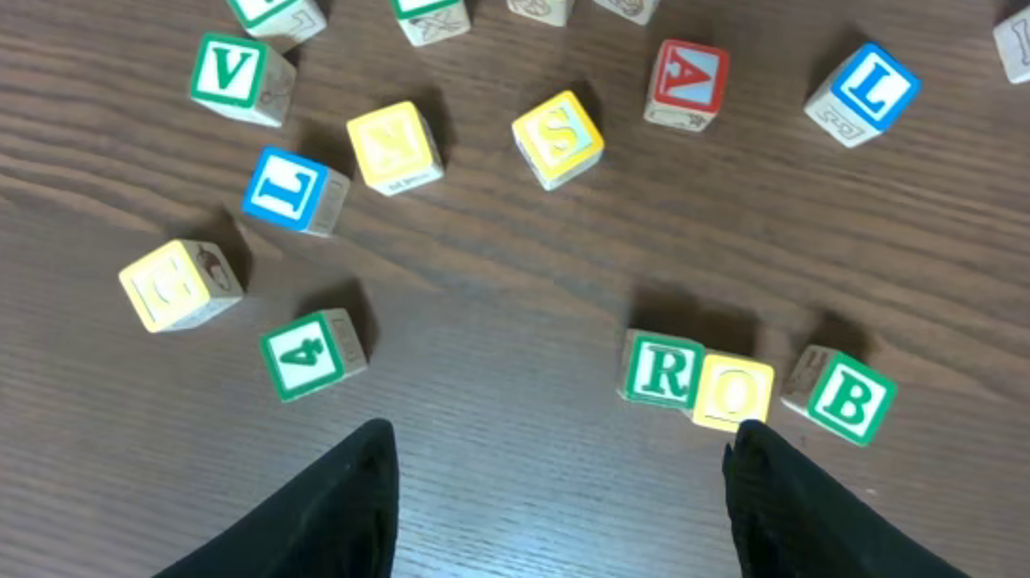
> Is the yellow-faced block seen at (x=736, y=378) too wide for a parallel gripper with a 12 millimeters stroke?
yes
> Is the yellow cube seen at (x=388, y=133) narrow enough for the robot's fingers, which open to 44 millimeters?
yes
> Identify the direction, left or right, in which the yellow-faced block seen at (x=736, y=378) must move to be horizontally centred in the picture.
left
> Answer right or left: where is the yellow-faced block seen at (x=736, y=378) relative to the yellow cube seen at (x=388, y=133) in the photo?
right
